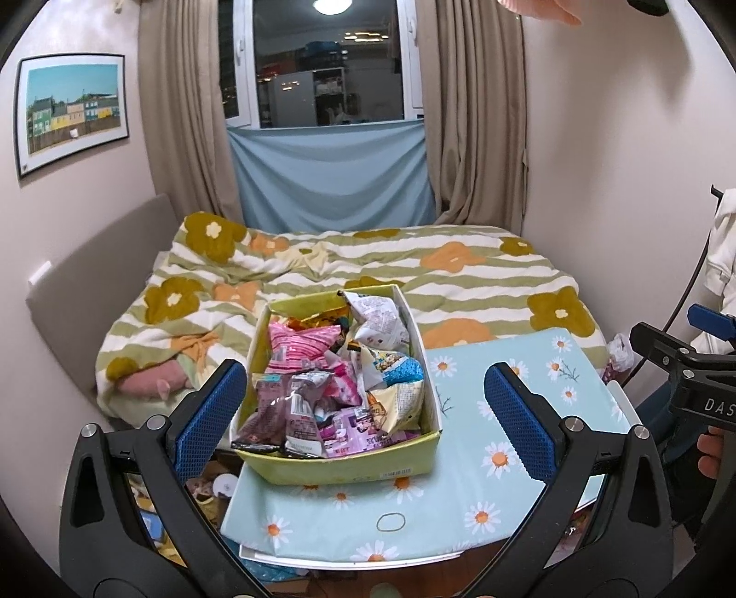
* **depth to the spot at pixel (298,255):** 119 cm.
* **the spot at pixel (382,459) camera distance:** 27 cm.
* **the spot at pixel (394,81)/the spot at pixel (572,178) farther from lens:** The spot at pixel (394,81).
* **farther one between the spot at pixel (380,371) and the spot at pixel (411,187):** The spot at pixel (411,187).
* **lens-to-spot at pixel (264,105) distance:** 132 cm.
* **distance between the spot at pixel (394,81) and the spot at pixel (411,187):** 67 cm.
